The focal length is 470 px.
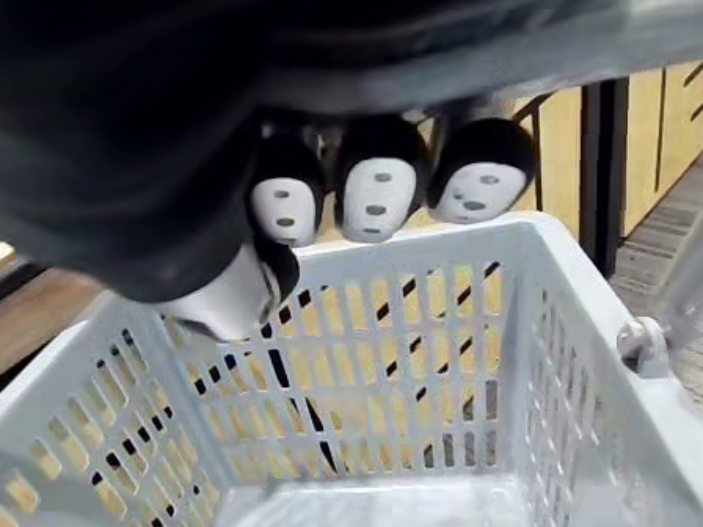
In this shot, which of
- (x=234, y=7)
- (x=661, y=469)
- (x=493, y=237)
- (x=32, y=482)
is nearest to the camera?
(x=234, y=7)

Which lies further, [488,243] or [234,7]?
[488,243]

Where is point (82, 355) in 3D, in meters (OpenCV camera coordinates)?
(-0.143, 0.049, 0.236)

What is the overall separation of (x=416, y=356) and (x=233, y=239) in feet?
0.852

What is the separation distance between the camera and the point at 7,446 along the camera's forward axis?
186 millimetres

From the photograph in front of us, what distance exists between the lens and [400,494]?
0.349m

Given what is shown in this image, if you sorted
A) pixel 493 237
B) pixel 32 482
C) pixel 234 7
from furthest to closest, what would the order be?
pixel 493 237, pixel 32 482, pixel 234 7

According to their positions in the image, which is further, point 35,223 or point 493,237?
point 493,237

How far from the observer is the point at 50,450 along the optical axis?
204mm

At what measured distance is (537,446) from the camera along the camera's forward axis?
0.957 feet

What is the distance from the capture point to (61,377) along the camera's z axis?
0.724ft

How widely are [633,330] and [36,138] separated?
0.539 ft

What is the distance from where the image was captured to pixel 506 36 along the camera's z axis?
0.065 meters

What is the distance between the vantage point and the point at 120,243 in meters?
0.062

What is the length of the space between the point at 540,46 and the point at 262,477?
0.373 m

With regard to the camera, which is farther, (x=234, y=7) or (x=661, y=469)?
(x=661, y=469)

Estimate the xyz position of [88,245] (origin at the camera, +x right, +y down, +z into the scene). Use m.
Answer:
(-0.037, -0.003, 0.062)

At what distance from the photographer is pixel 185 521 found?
309mm

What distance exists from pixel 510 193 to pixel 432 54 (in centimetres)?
3.2

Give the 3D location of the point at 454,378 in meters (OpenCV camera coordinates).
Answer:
(0.065, 0.074, 0.322)

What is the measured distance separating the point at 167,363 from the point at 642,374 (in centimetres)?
25.2

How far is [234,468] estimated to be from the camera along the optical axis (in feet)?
1.182

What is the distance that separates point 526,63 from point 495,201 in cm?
2.8
